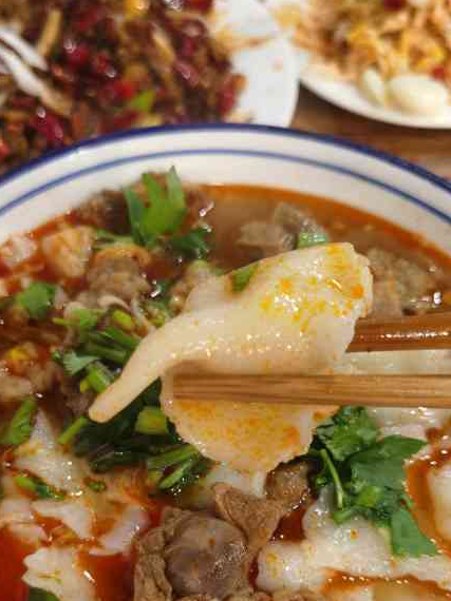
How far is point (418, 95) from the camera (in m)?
0.348
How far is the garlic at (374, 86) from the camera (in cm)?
35.6
